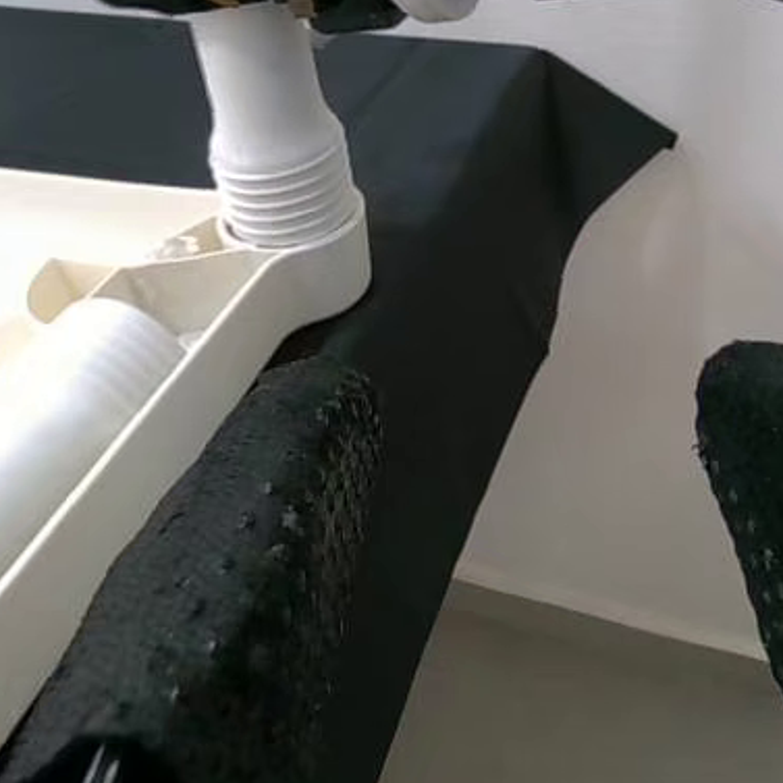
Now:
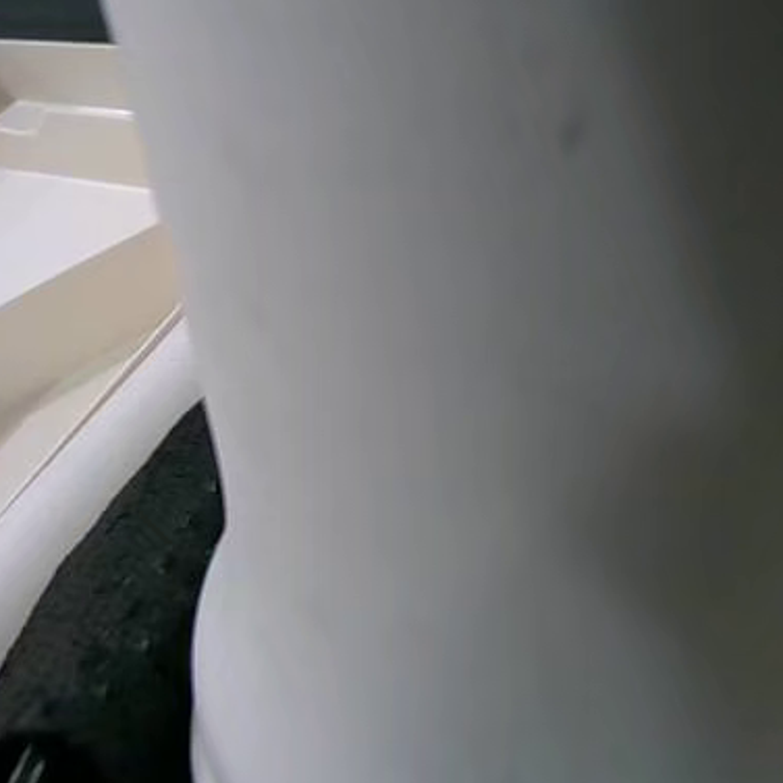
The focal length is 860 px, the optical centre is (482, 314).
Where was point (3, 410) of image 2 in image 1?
out of view
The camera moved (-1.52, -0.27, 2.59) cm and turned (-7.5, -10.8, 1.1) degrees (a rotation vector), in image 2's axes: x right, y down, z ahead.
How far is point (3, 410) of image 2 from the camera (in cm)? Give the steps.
Same point in image 1: out of view, so can't triangulate
Depth by eye ~ 23.9 cm
